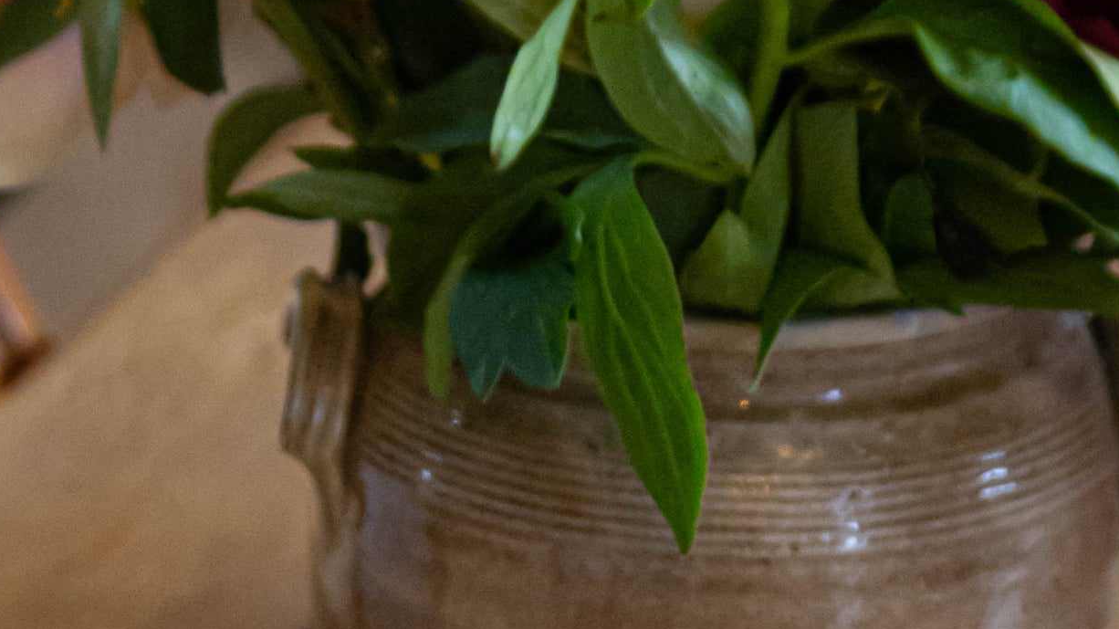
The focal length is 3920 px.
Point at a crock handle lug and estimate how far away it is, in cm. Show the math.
Location: (322, 384)
Edges: (317, 272), (327, 539)
Span in pixels = √((327 − 317)² + (539 − 272)²) = 267 px
Real span ≈ 7.3 cm
Distance from the camera = focal length × real span / span in pixels = 3920 × 7.3 / 267 = 107.2 cm
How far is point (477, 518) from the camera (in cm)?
102.9
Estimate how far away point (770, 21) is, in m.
0.95
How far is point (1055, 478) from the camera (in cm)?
103.8
